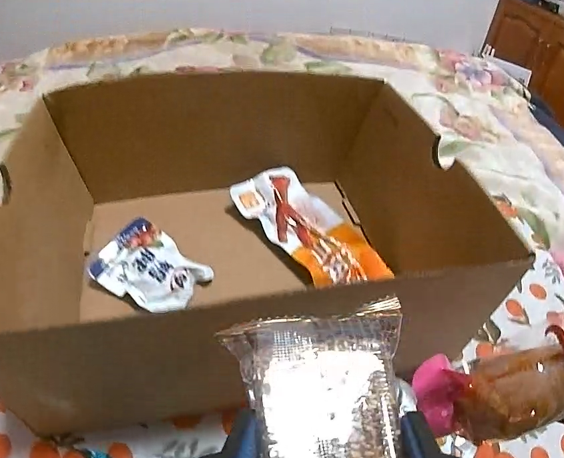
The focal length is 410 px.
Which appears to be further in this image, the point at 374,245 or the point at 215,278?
the point at 374,245

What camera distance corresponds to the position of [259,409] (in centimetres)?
10.7

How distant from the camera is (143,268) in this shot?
0.999 feet

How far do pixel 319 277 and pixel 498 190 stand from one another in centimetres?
35.3

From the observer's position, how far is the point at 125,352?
16.3cm

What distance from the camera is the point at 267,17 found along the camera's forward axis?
5.081 ft

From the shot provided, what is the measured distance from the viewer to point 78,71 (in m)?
0.708

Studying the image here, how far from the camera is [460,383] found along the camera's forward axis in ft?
0.453

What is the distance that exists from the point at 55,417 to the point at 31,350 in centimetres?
8.0

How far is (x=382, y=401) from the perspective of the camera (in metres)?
0.108

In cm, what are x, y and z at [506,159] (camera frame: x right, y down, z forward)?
(36.7, -13.4, 61.2)

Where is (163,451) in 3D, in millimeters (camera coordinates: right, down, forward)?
(-77, 132, 218)

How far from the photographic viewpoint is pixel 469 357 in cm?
29.2

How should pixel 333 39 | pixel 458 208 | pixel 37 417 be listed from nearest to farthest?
pixel 37 417 < pixel 458 208 < pixel 333 39

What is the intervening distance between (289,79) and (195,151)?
0.347ft

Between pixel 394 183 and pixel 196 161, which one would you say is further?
pixel 196 161

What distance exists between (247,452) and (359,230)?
12.20 inches
